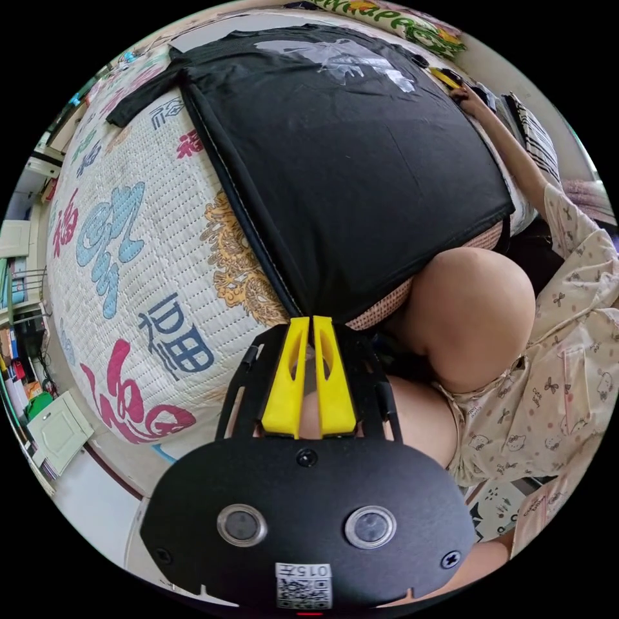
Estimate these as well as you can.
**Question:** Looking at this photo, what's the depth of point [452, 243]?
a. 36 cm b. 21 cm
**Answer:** b. 21 cm

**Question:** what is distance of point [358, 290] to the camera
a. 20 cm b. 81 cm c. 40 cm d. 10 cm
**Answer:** a. 20 cm

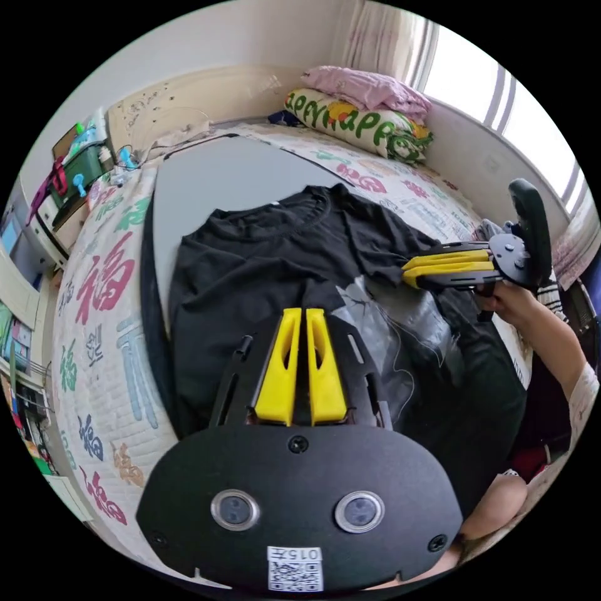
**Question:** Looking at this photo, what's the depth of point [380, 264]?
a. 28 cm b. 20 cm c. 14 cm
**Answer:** a. 28 cm

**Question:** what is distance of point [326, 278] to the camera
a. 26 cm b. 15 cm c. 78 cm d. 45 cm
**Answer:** a. 26 cm

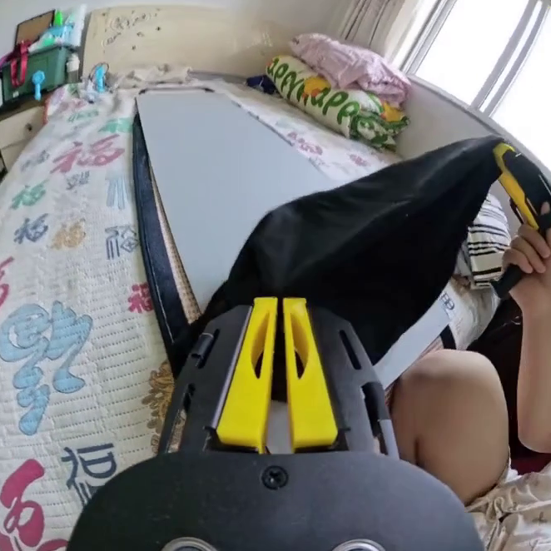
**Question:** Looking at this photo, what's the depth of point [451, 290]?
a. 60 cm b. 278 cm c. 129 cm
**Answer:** a. 60 cm

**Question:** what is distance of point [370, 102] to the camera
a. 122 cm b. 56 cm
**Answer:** a. 122 cm

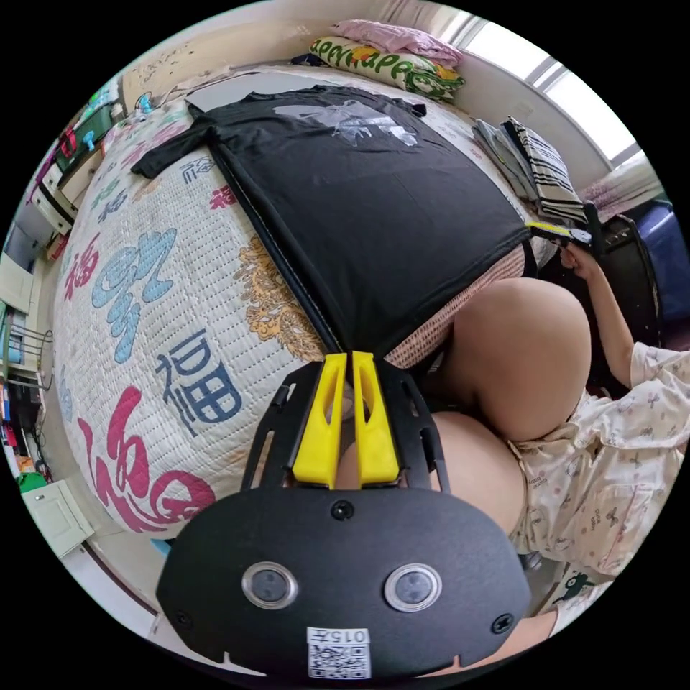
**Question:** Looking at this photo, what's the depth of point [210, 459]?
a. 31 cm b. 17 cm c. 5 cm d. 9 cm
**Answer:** b. 17 cm

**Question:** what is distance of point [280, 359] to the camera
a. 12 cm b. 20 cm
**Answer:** b. 20 cm

